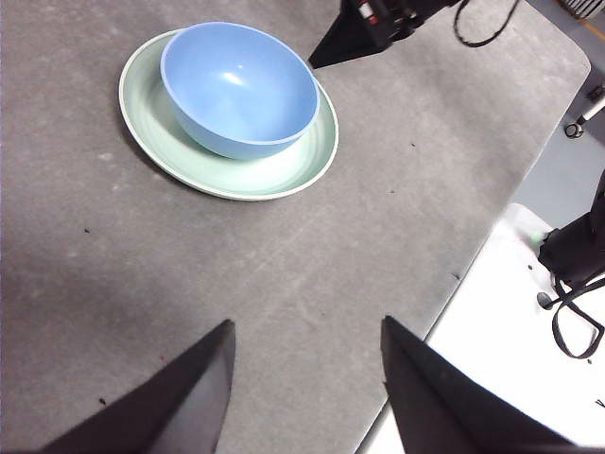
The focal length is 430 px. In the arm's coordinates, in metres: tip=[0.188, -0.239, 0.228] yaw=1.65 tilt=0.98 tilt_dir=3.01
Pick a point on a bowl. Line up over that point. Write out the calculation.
Bowl: pixel (237, 91)
Spot straight below the gripper: (220, 438)
Gap right in the image ≈ -0.021 m (as if seen from straight overhead; perspective puts the point's pixel right of the landing spot)
Gap up in the image ≈ 0.305 m
Image right, in the arm's axes = (cos(yaw), sin(yaw)) = (cos(1.65), sin(1.65)) = (-0.079, 0.997)
Image up, in the arm's axes = (-sin(yaw), cos(yaw)) = (-0.997, -0.079)
Move = gap right · image right + gap up · image up = -0.021 · (-0.079, 0.997) + 0.305 · (-0.997, -0.079) = (-0.302, -0.045) m
New position = tip + move = (0.188, -0.239) + (-0.302, -0.045) = (-0.114, -0.284) m
Length of the move = √((-0.302)² + (-0.045)²) = 0.305 m
Lined up before moving (within 0.02 m)? 0.305 ≥ 0.02, so no
